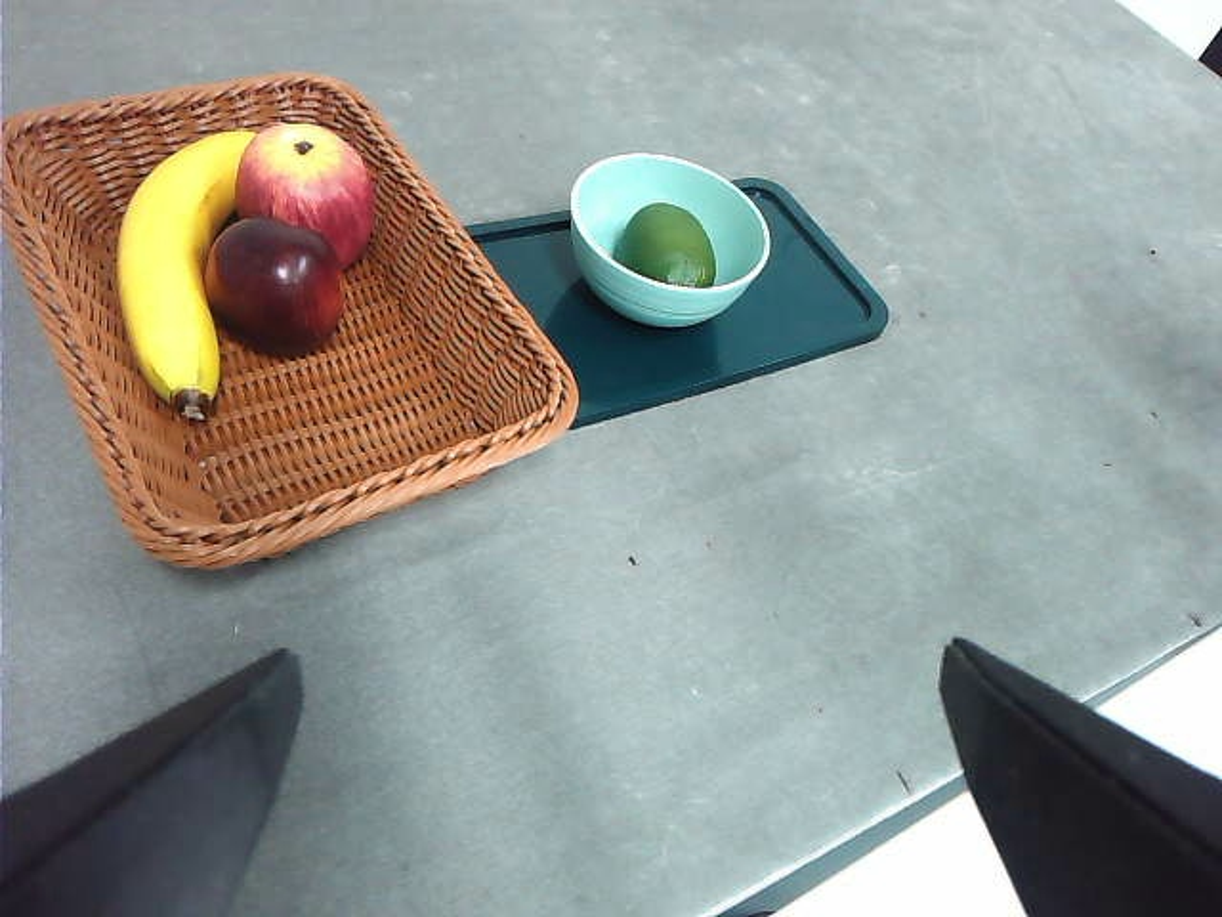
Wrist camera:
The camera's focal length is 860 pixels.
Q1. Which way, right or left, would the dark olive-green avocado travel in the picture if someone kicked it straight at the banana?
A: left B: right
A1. A

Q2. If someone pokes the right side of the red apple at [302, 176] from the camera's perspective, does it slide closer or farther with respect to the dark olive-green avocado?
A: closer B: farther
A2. B

